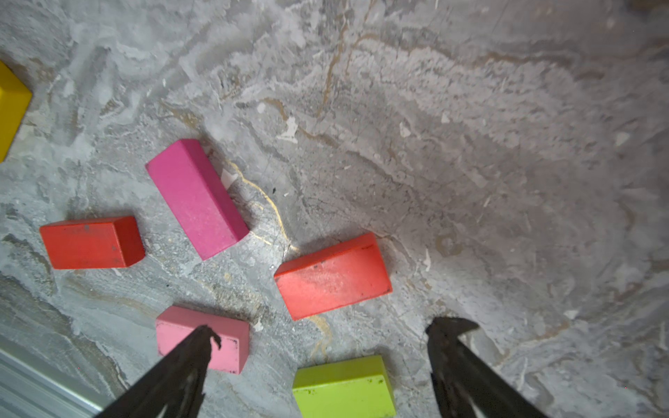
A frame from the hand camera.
Prompt: the camera and the spot at pixel (485, 159) less than 9 centimeters apart? True or false?
Response: False.

Prompt: Estimate how far the spot at pixel (475, 110) lies from the spot at pixel (292, 153) in the physical scene.
Response: Approx. 9.3 centimeters.

Prompt: How far back from the lens is the spot at pixel (564, 27)?
Response: Approx. 10.0 centimeters.

Prompt: The spot at pixel (560, 354) is how far from the camera?
Response: Approx. 13.3 centimeters.

Prompt: Let me check the distance from the spot at pixel (485, 159) to the spot at pixel (235, 237).
Response: Approx. 13.6 centimeters.

